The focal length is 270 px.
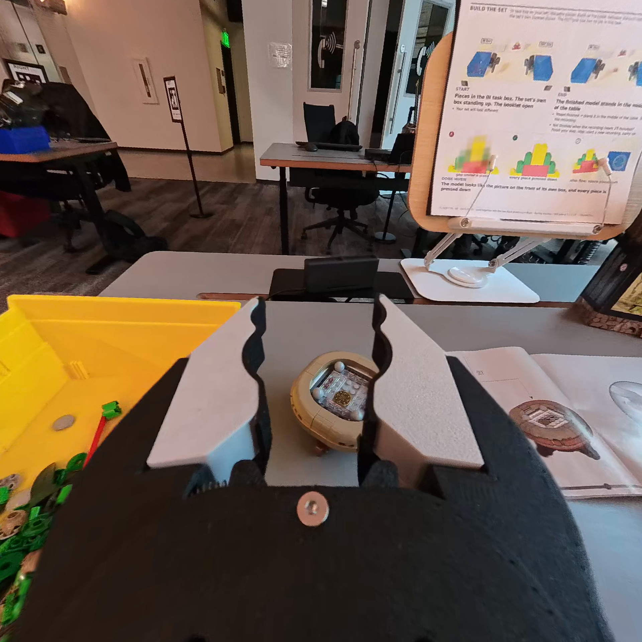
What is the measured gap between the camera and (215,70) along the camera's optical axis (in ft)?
15.87

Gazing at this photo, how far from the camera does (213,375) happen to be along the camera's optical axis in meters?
0.08

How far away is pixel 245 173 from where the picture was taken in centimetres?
457.4

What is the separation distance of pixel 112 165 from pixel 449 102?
285.2 centimetres

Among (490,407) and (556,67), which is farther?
(556,67)

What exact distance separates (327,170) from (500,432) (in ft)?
5.59

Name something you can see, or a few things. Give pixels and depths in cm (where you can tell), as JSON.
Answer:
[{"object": "open instruction booklet", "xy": [555, 417], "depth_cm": 28.7}, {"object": "red rod", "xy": [95, 437]}, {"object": "yellow bin", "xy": [104, 347], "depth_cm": 28.2}]

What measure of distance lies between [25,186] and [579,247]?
4030 millimetres

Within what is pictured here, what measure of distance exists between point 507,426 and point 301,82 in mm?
4593

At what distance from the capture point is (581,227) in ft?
1.24

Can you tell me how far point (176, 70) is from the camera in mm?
4804

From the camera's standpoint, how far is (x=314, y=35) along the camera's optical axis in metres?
3.15

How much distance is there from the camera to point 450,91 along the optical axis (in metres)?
0.34

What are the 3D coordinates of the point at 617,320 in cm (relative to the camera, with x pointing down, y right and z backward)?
(-0.1, 45.8, -41.6)

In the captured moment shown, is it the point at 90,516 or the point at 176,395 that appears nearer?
the point at 90,516

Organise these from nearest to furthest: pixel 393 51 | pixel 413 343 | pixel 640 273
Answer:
pixel 413 343 → pixel 640 273 → pixel 393 51

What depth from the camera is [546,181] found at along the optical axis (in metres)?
0.38

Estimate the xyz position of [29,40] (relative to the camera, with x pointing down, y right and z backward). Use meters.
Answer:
(-4.673, -4.863, -4.489)
